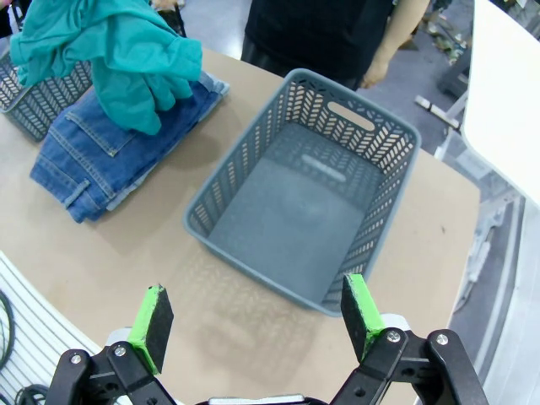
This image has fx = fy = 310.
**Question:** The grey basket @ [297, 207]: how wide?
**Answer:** ~22.1 centimetres

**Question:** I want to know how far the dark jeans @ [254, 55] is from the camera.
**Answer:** ~76.2 centimetres

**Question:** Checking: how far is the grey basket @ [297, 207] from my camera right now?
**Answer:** ~49.2 centimetres

